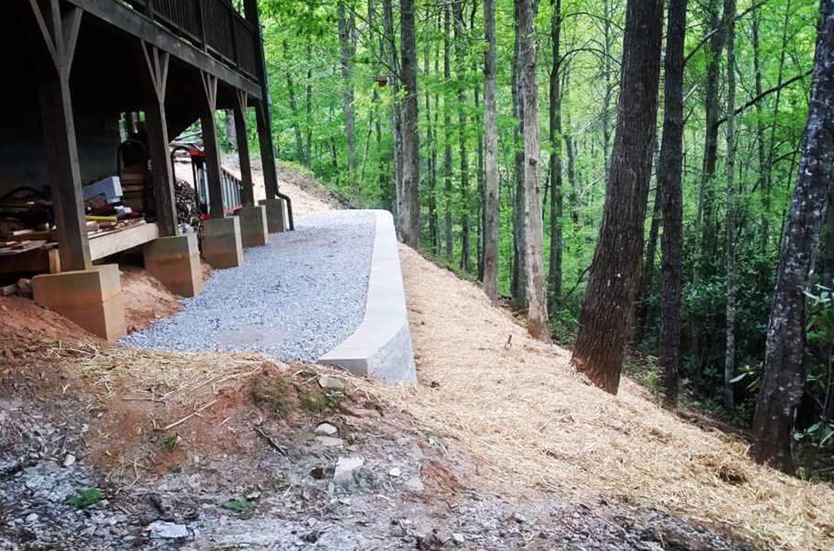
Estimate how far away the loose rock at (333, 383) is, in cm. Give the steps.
Edges: (317, 380), (346, 385)
Physical span ≈ 18.6 cm
Span in pixels = √((346 − 317)² + (385 − 380)²) = 29 px
Focal length ≈ 620 px
Distance = focal length × physical span ÷ span in pixels = 620 × 18.6 ÷ 29 = 397.7 cm
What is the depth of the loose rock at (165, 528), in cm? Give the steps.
Edges: (146, 529), (190, 532)
Physical span ≈ 20.4 cm
Span in pixels = √((190 − 146)² + (532 − 529)²) = 44 px
Distance = focal length × physical span ÷ span in pixels = 620 × 20.4 ÷ 44 = 287.5 cm
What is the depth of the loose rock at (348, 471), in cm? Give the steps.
Edges: (356, 456), (343, 488)
Physical span ≈ 18.0 cm
Span in pixels = √((356 − 343)² + (488 − 456)²) = 35 px
Distance = focal length × physical span ÷ span in pixels = 620 × 18.0 ÷ 35 = 318.9 cm
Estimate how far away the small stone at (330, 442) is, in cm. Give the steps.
Edges: (315, 439), (343, 442)
Physical span ≈ 15.9 cm
Span in pixels = √((343 − 315)² + (442 − 439)²) = 28 px
Distance = focal length × physical span ÷ span in pixels = 620 × 15.9 ÷ 28 = 352.1 cm
